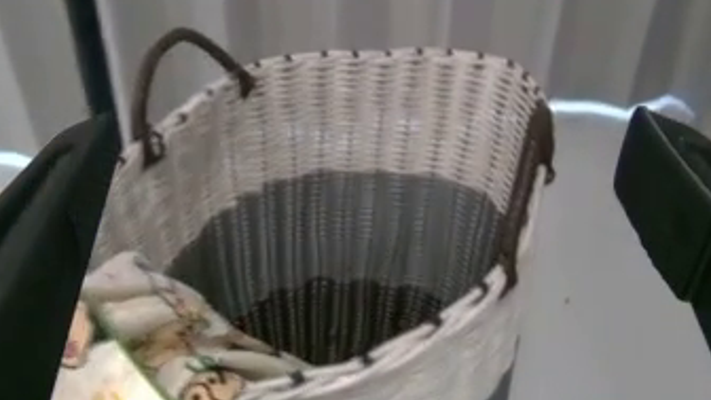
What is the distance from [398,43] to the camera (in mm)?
1259

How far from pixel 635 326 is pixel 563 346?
0.117m

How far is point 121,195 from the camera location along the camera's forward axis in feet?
1.711

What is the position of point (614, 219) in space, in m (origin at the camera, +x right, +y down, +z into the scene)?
(0.439, 0.030, 1.186)

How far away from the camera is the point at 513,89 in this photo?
0.679 m

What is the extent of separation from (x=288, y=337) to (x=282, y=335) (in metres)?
0.010

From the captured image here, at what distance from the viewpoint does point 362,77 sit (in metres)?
0.693

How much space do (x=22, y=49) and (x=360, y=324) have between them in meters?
0.753

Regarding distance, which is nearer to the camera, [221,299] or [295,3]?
[221,299]

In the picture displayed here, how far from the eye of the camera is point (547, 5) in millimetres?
1252

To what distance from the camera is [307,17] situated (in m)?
1.186

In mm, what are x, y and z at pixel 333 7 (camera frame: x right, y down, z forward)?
(-40, -339, 1175)

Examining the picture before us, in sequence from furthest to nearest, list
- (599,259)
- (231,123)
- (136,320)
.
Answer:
(599,259) > (231,123) > (136,320)

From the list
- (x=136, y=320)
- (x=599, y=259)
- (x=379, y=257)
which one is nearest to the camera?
(x=136, y=320)

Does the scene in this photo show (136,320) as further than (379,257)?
No

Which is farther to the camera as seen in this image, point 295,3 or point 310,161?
point 295,3

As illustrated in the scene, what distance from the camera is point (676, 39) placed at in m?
1.396

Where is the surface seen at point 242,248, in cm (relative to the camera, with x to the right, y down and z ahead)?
(-12.4, 5.2, 74.5)

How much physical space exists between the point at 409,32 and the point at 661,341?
655mm

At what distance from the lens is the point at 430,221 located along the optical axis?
31.18 inches

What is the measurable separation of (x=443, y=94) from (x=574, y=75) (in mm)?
772

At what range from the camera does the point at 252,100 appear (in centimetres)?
65.3

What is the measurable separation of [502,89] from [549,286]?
1.487 feet
